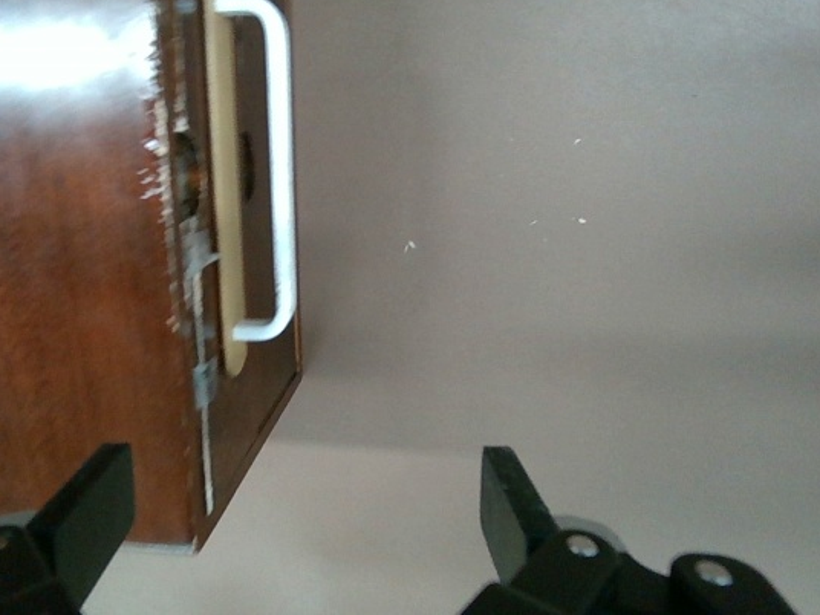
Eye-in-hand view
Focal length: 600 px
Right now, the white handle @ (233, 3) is 211 millimeters from the gripper tips.
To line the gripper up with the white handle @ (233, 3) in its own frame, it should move 41 millimeters left and 167 millimeters up.
